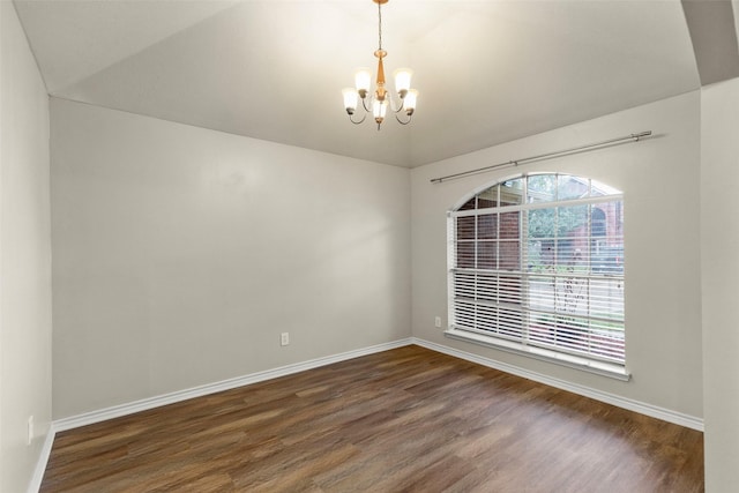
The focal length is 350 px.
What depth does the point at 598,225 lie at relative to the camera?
128 inches

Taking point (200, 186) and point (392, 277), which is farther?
point (392, 277)

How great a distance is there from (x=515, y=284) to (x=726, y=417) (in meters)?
2.34

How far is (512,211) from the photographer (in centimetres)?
398

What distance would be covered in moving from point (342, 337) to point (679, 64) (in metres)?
3.93

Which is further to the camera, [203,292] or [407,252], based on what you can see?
[407,252]

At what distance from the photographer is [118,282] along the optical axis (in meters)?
2.95

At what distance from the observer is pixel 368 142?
14.0ft

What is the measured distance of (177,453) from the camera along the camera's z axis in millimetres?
2408

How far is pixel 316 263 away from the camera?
13.5 ft

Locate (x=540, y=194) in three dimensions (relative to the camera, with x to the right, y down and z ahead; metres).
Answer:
(1.80, -0.55, 3.71)

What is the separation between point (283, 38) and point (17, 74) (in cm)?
167

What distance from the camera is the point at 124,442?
2533mm

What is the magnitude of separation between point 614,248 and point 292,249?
314 cm

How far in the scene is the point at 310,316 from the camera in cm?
405

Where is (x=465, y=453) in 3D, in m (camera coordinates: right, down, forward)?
(0.65, 1.38, 2.37)

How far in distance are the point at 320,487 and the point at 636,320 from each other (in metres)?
2.80

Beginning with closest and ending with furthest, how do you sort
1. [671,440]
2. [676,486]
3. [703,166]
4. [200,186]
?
[703,166]
[676,486]
[671,440]
[200,186]

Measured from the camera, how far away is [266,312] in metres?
3.74

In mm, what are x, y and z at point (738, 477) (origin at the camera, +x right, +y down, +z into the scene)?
(1656, 1037, 1588)

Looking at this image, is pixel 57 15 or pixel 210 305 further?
pixel 210 305

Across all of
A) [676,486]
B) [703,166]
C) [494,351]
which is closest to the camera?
[703,166]

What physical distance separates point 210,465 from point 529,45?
3780 mm
